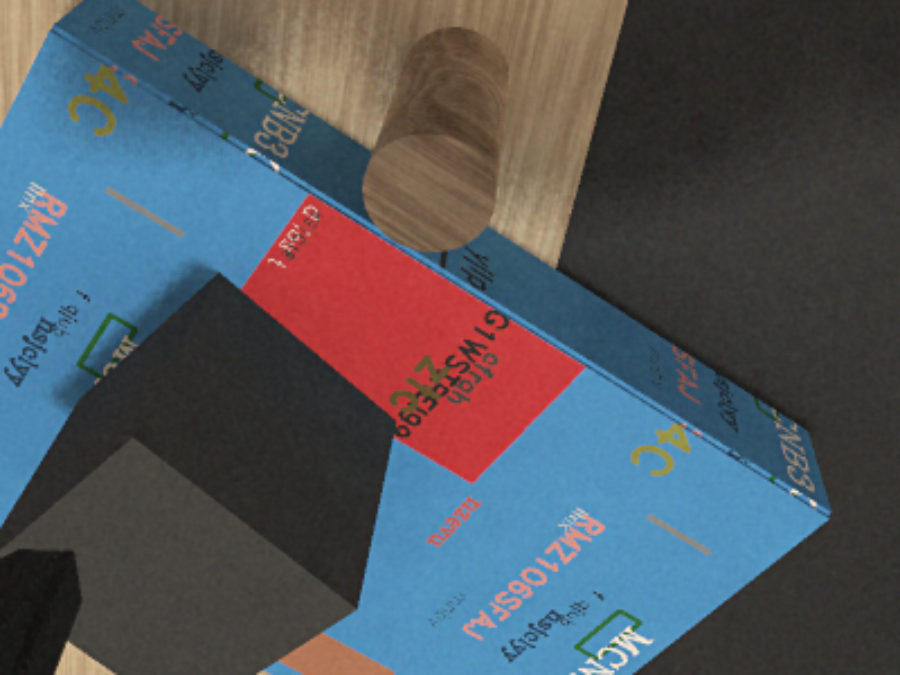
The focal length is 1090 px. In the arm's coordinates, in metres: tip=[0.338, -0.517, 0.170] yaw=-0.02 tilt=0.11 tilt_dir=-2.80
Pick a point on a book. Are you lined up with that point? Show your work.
Book: pixel (478, 354)
Spot straight below the gripper: (558, 101)
Offset right in the picture ≈ -0.012 m
Offset up in the picture ≈ -0.044 m
Picture right, in the arm's axes = (cos(yaw), sin(yaw)) = (cos(-0.02), sin(-0.02)) = (1.000, -0.020)
Picture up, in the arm's axes = (-sin(yaw), cos(yaw)) = (0.020, 1.000)
Move = offset right × picture right + offset up × picture up = -0.012 × (1.000, -0.020) + (-0.044) × (0.020, 1.000) = (-0.013, -0.044) m
Target = tip + move = (0.338, -0.517) + (-0.013, -0.044) = (0.325, -0.561) m
Distance to move = √((-0.013)² + (-0.044)²) = 0.046 m
Lined up (within 0.02 m)? 0.046 ≥ 0.02, so no
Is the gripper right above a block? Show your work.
Block: pixel (210, 500)
Spot straight below the gripper: (558, 101)
Offset right in the picture ≈ -0.052 m
Offset up in the picture ≈ -0.042 m
Picture right, in the arm's axes = (cos(yaw), sin(yaw)) = (cos(-0.02), sin(-0.02)) = (1.000, -0.020)
Picture up, in the arm's axes = (-sin(yaw), cos(yaw)) = (0.020, 1.000)
Move = offset right × picture right + offset up × picture up = -0.052 × (1.000, -0.020) + (-0.042) × (0.020, 1.000) = (-0.053, -0.041) m
Target = tip + move = (0.338, -0.517) + (-0.053, -0.041) = (0.285, -0.558) m
Distance to move = √((-0.053)² + (-0.041)²) = 0.067 m
Lined up (within 0.02 m)? 0.067 ≥ 0.02, so no
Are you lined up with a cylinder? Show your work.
Cylinder: pixel (439, 142)
Spot straight below the gripper: (558, 101)
Offset right in the picture ≈ -0.019 m
Offset up in the picture ≈ 0.013 m (measured in the arm's xy plane; from this camera angle, the point appears below the landing spot)
Picture right, in the arm's axes = (cos(yaw), sin(yaw)) = (cos(-0.02), sin(-0.02)) = (1.000, -0.020)
Picture up, in the arm's axes = (-sin(yaw), cos(yaw)) = (0.020, 1.000)
Move = offset right × picture right + offset up × picture up = -0.019 × (1.000, -0.020) + 0.013 × (0.020, 1.000) = (-0.019, 0.013) m
Target = tip + move = (0.338, -0.517) + (-0.019, 0.013) = (0.319, -0.504) m
Distance to move = √((-0.019)² + 0.013²) = 0.023 m
Lined up (within 0.02 m)? 0.023 ≥ 0.02, so no
